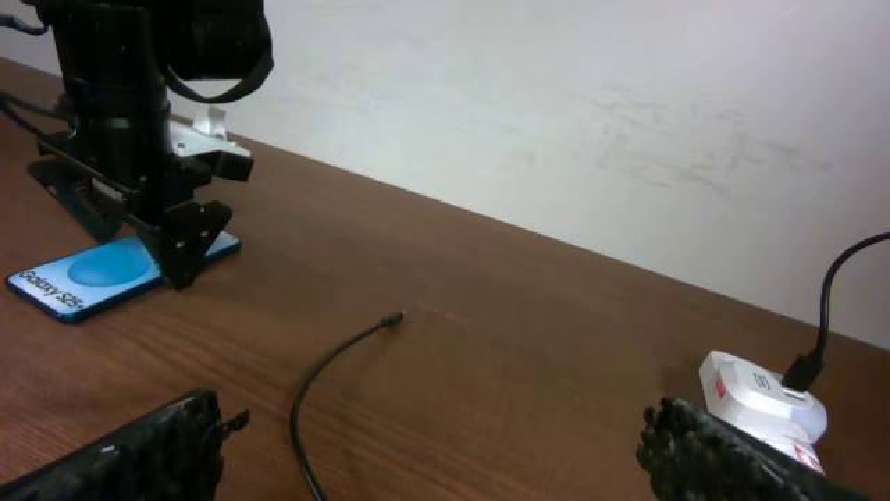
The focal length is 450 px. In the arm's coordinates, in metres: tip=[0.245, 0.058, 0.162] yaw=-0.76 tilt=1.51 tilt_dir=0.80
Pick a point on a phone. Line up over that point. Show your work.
Phone: pixel (75, 285)
Spot straight below the gripper: below the image
Gap right in the image ≈ -0.253 m
Gap up in the image ≈ 0.217 m
Image right, in the arm's axes = (cos(yaw), sin(yaw)) = (cos(-0.76), sin(-0.76)) = (0.725, -0.689)
Image up, in the arm's axes = (-sin(yaw), cos(yaw)) = (0.689, 0.725)
Move = gap right × image right + gap up × image up = -0.253 × (0.725, -0.689) + 0.217 × (0.689, 0.725) = (-0.034, 0.332) m
Goal = tip + move = (0.245, 0.058) + (-0.034, 0.332) = (0.211, 0.390) m
Length of the move = √((-0.034)² + 0.332²) = 0.334 m
Lined up to begin with (within 0.02 m)? 0.334 ≥ 0.02, so no
